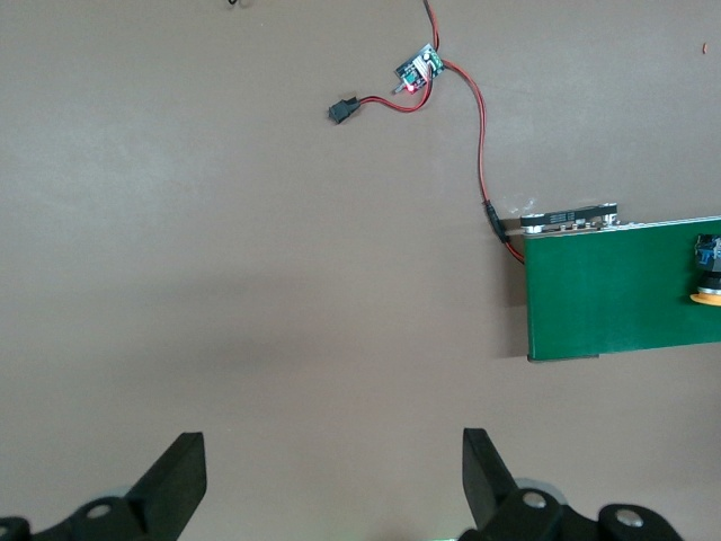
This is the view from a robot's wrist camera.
- Can you tell how far the spot at pixel x=596, y=285 is from the camera? Tell me briefly.
- I'd estimate 19.9 inches.
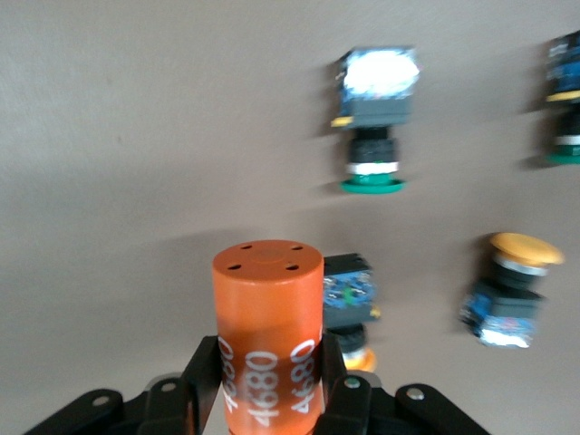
- Can you tell how far the spot at pixel x=186, y=159 is from the camera? Tell me briefly.
- I'd estimate 8.3 inches.
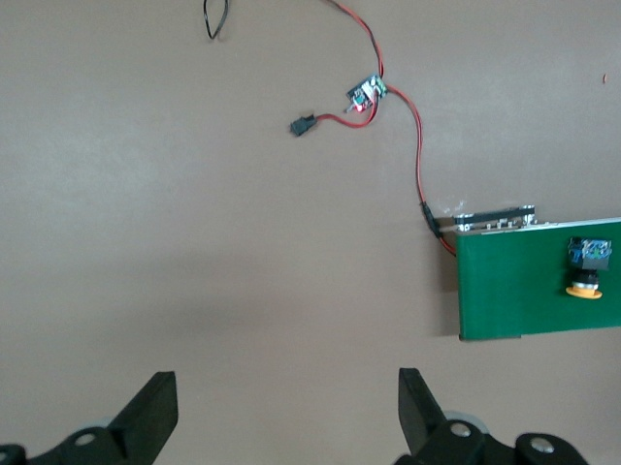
- Can you tell how far the spot at pixel x=136, y=347 is from the camera? Tell me briefly.
- I'd estimate 24.0 inches.
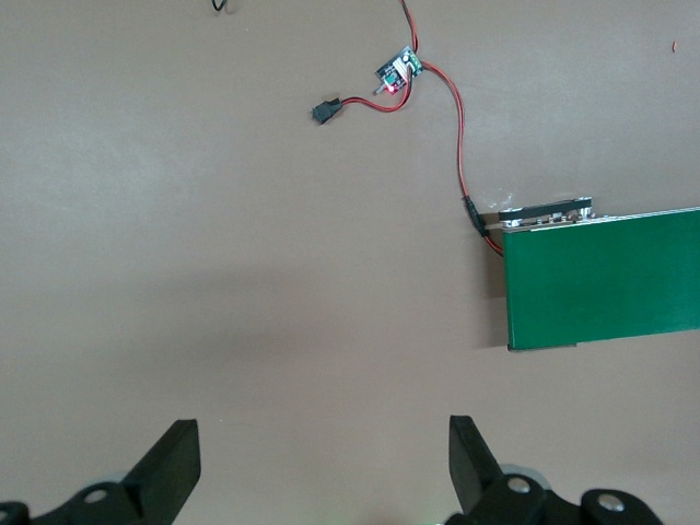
- Can you tell how far the spot at pixel x=272, y=41 is from the camera? Tell me briefly.
- I'd estimate 20.7 inches.
